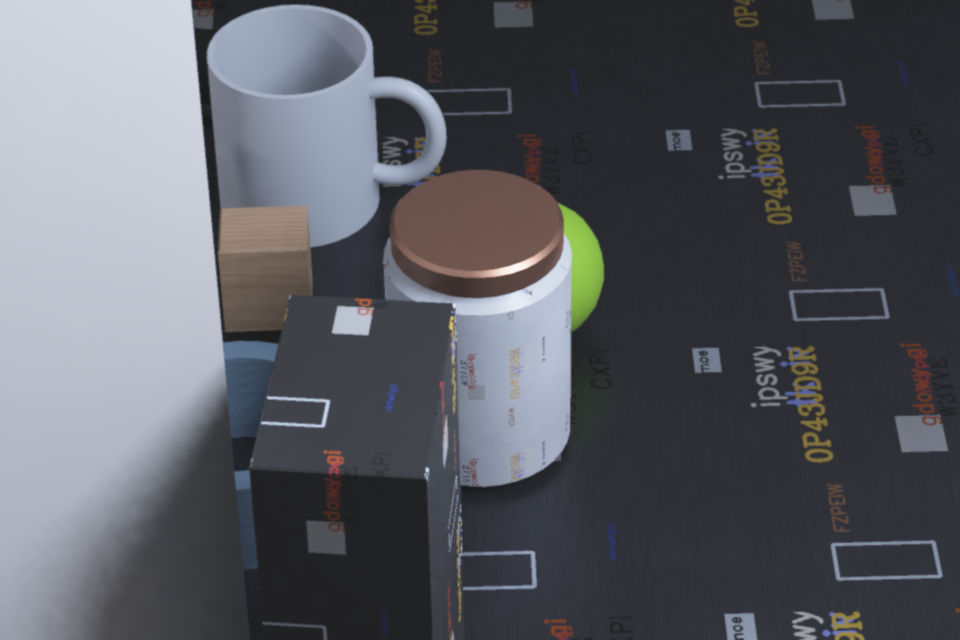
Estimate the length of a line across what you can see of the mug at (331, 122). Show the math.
Actual span ~ 11.3 cm
Opposite edges: (214, 133), (441, 113)
Apparent span = sqrt((441 - 214)**2 + (133 - 113)**2) = 228 px
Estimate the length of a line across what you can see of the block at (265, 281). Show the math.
Actual span ~ 5.9 cm
Opposite edges: (263, 207), (267, 330)
Apparent span = sqrt((267 - 263)**2 + (330 - 207)**2) = 123 px
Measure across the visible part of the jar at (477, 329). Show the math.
Actual span ~ 14.2 cm
Opposite edges: (477, 170), (477, 486)
Apparent span = 486 - 170 = 316 px
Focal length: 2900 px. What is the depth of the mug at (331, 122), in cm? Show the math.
Distance = focal length * actual span / apparent span = 2900 * 11.3 / 228 = 143.7 cm
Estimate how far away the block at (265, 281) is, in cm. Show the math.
Distance = focal length * actual span / apparent span = 2900 * 5.9 / 123 = 139.1 cm
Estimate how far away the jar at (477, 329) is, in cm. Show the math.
Distance = focal length * actual span / apparent span = 2900 * 14.2 / 316 = 130.3 cm
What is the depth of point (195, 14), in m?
1.611
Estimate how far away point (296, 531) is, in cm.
106.8
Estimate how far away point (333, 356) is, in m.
1.097
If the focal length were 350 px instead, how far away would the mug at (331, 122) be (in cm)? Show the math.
Distance = focal length * actual span / apparent span = 350 * 11.3 / 228 = 17.3 cm
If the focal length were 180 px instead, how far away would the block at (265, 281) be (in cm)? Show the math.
Distance = focal length * actual span / apparent span = 180 * 5.9 / 123 = 8.6 cm
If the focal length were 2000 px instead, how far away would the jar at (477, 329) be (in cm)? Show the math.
Distance = focal length * actual span / apparent span = 2000 * 14.2 / 316 = 89.9 cm
